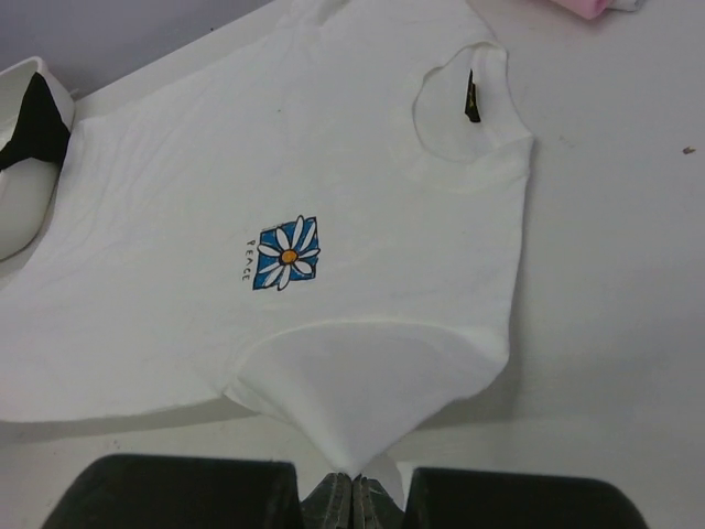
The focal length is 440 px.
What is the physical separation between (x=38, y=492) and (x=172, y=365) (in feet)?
0.67

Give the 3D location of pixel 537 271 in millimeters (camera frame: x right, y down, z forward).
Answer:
(131, 6, 304)

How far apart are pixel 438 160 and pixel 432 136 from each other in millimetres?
25

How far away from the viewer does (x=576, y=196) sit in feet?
1.00

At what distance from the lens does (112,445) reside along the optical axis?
41.4 cm

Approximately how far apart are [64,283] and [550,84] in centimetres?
55.0

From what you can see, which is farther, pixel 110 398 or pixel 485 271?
pixel 110 398

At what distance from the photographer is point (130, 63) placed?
27.97 inches

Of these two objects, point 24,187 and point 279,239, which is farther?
point 24,187

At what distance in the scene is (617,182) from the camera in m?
0.30

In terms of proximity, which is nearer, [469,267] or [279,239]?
[469,267]

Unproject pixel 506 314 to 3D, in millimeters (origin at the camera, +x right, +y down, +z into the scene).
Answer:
(108, 36, 300)

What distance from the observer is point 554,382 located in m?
0.28

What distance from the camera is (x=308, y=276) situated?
37.6cm

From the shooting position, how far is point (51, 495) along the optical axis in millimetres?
428

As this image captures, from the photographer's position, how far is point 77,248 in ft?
1.69

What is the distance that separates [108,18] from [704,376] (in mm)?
834

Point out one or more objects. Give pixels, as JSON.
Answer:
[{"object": "sleeve", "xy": [364, 386]}]
